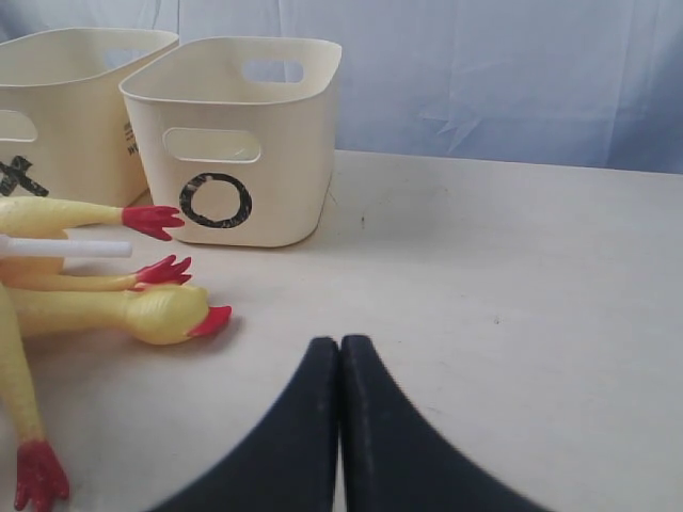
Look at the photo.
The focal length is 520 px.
<question>Checking: how far is pixel (x=183, y=466) from my camera right now?</question>
<answer>30.3 centimetres</answer>
<question>Pixel (x=279, y=347) is less than 20 centimetres from camera, true? (yes/no)</question>
<answer>no</answer>
<question>which of pixel (x=385, y=270) and pixel (x=658, y=338) does the camera see from farther away</question>
<answer>pixel (x=385, y=270)</answer>
<question>I want to know how far pixel (x=302, y=463) is from the camera.</question>
<answer>6.9 centimetres</answer>
<question>Looking from the camera, how much further away is pixel (x=485, y=131) than pixel (x=72, y=123)?</question>
<answer>29.1 centimetres</answer>
<question>Q: distance between pixel (x=302, y=463) and pixel (x=279, y=347)?</question>
<answer>32.1 centimetres</answer>
